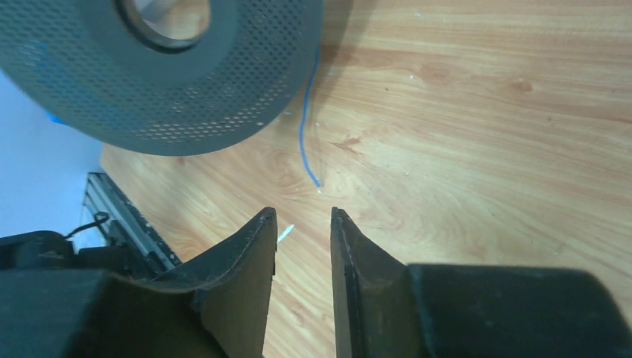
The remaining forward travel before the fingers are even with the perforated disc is 89 mm.
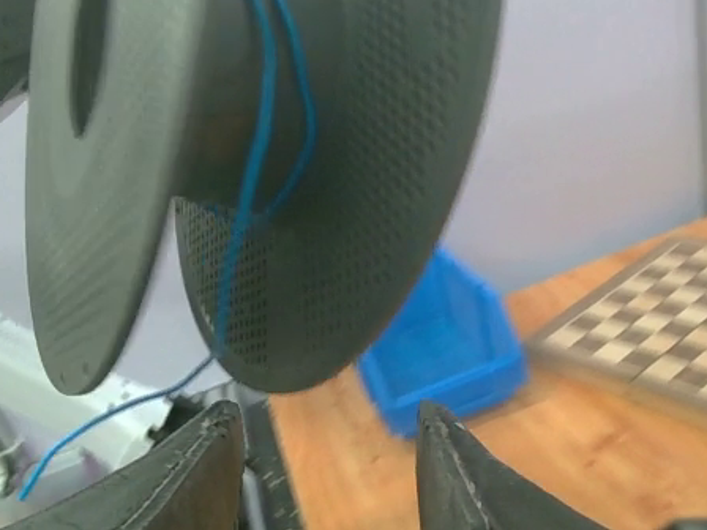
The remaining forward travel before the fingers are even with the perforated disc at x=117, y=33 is 67 mm.
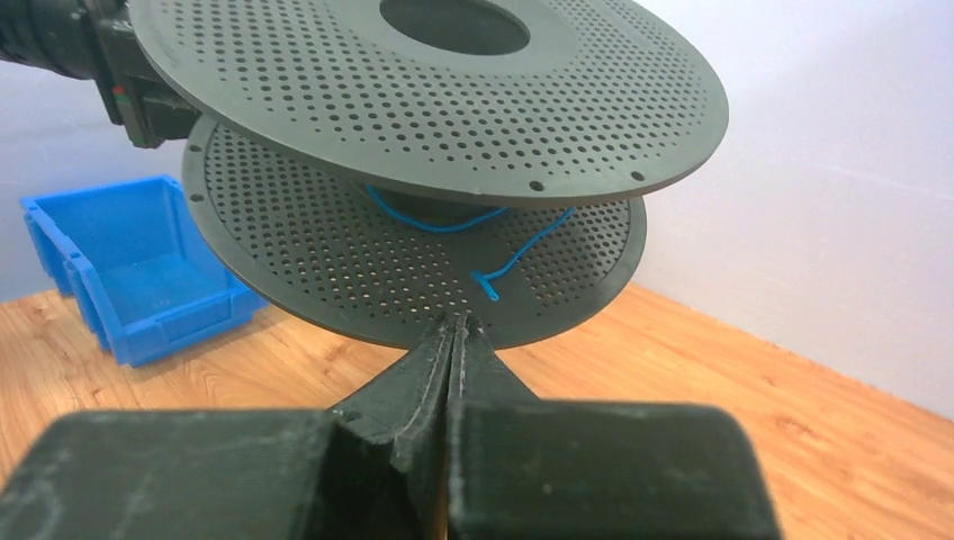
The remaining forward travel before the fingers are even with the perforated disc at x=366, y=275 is 19 mm.
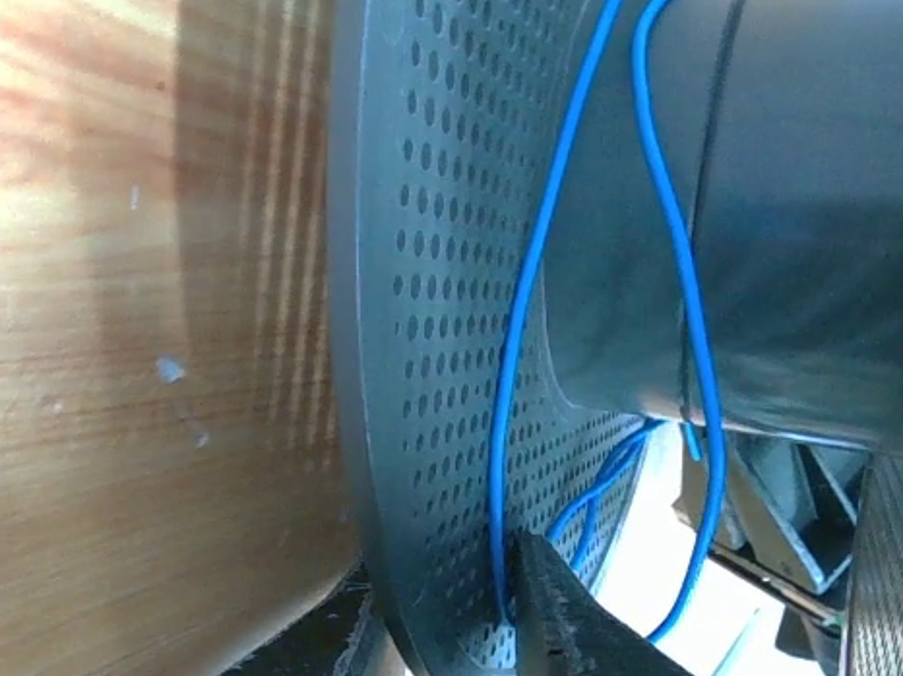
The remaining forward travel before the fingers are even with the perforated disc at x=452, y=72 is 18 mm.
